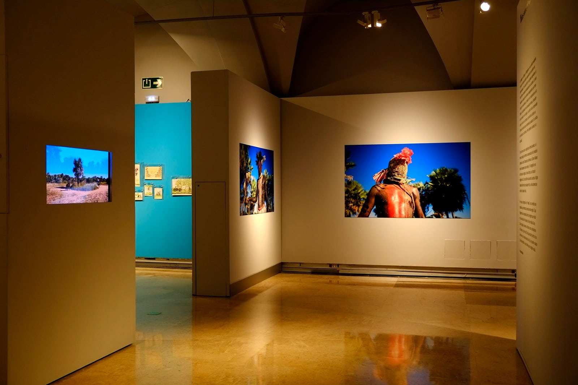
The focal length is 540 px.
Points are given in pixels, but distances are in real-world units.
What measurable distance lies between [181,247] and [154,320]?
18.2ft

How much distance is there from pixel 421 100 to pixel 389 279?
4.22 metres

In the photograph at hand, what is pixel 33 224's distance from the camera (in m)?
5.45

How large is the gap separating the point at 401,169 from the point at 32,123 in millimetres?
9066

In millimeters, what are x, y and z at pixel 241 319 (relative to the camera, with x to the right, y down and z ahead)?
(-752, 1990, 8547)

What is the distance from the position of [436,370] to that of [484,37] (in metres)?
7.96

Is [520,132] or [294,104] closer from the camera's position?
[520,132]

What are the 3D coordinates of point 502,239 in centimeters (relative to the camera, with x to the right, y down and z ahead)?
(482, 106, 1228)

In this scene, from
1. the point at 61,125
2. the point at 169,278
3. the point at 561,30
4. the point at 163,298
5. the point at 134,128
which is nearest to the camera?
the point at 561,30

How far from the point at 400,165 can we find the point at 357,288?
3.25 meters

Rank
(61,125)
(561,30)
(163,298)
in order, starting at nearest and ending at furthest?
(561,30) → (61,125) → (163,298)

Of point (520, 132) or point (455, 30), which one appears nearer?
point (520, 132)

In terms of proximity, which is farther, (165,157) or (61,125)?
(165,157)

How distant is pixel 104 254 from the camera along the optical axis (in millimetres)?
6562

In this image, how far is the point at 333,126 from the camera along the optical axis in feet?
43.7

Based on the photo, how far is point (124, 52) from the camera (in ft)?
22.6

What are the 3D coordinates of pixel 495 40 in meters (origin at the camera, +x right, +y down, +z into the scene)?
(4.38, -3.22, 11.52)

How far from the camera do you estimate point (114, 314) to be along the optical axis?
6.71 m

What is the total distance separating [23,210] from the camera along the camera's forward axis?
531 centimetres

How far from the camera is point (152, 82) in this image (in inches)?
610

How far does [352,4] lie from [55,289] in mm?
10967

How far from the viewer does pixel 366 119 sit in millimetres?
13070

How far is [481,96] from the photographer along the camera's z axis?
40.9 feet
